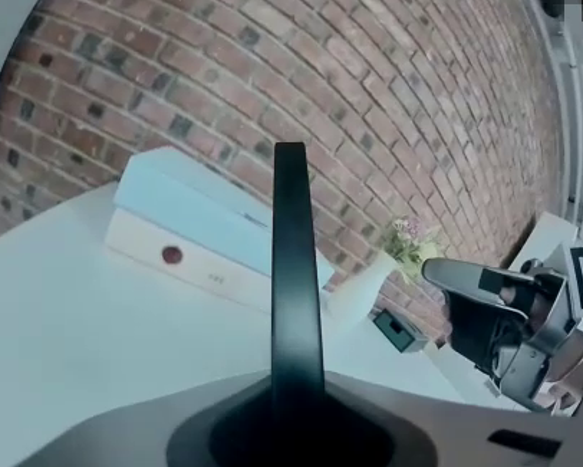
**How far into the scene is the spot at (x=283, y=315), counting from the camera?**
Roughly 8.7 cm from the viewpoint.

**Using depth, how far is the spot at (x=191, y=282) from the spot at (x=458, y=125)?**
Best guess: 91.0 cm.

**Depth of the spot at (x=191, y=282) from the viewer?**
The camera is 28.3 cm from the spot at (x=191, y=282).

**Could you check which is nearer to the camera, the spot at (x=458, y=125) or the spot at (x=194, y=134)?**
The spot at (x=194, y=134) sits closer.

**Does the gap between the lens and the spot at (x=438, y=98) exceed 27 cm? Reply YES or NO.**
YES

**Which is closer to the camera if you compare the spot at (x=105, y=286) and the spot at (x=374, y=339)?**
Should be the spot at (x=105, y=286).

